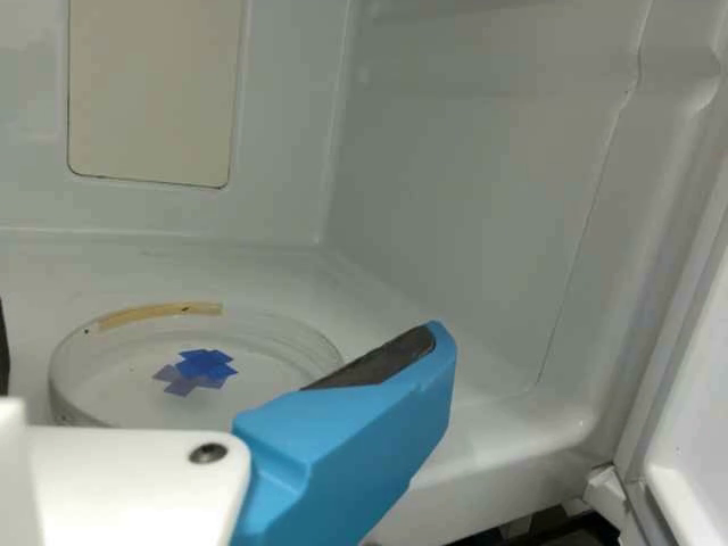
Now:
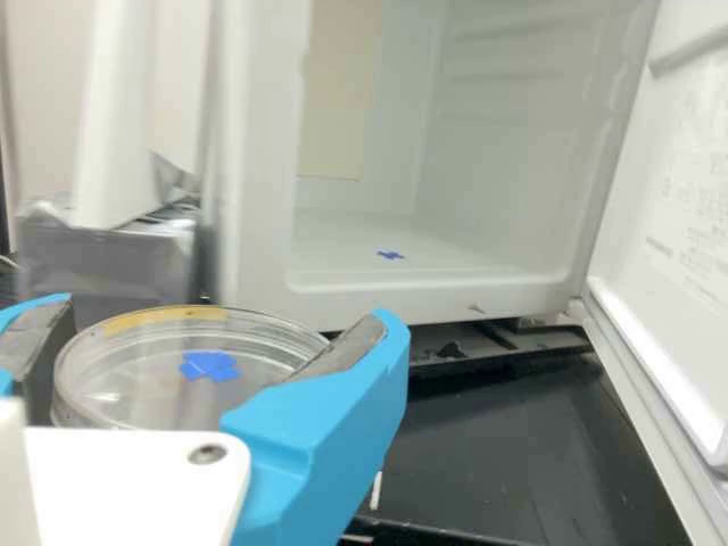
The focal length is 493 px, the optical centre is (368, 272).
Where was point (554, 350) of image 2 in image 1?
out of view
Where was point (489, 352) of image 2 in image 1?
out of view
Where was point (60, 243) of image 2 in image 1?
out of view
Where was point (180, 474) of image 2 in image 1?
on the gripper
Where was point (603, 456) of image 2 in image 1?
out of view
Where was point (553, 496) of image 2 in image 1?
out of view
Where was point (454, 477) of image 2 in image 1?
out of view
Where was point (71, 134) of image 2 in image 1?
out of view
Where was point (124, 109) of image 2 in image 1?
out of view
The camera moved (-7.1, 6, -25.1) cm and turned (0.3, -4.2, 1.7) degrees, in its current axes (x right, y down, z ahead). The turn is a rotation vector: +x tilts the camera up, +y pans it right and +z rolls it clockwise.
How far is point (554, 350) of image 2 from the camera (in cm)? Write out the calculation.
Match in image 1: out of view, so can't triangulate
Estimated depth: about 41.9 cm
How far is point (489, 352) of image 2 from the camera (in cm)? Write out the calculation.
Match in image 1: out of view, so can't triangulate
Estimated depth: about 39.7 cm
